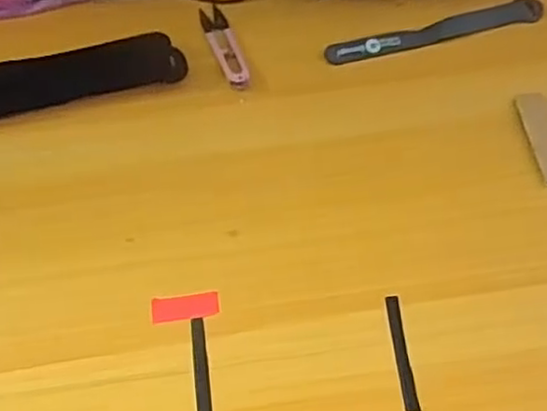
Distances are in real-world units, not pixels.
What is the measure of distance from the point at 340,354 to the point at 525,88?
0.916 feet

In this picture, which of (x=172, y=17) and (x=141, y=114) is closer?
(x=141, y=114)

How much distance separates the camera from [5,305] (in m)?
0.475

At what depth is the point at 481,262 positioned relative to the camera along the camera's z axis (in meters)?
0.506

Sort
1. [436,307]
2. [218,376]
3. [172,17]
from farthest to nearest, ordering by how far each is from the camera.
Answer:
[172,17]
[436,307]
[218,376]

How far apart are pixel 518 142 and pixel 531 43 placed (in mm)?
103

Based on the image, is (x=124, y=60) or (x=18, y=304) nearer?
(x=18, y=304)

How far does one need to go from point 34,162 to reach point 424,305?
0.327m

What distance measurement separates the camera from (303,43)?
0.603 m

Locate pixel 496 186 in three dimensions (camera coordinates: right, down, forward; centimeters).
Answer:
(17.4, -1.3, 52.8)

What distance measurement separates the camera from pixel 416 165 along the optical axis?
53.2 cm

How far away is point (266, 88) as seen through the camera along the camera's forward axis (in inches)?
22.67

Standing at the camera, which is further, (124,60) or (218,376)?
(124,60)

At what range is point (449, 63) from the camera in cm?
58.4

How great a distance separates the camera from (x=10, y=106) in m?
0.565

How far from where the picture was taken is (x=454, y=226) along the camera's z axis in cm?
51.3

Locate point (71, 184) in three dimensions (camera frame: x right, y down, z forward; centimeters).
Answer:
(-16.1, -1.6, 52.1)

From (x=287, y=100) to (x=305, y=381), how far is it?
0.241 meters

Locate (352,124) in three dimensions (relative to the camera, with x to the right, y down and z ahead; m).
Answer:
(0.064, -0.064, 0.553)

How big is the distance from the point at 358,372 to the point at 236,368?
0.280 ft

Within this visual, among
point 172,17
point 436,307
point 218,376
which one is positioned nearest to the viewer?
point 218,376

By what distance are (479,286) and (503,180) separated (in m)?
0.089

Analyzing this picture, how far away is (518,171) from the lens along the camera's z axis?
53.1 centimetres
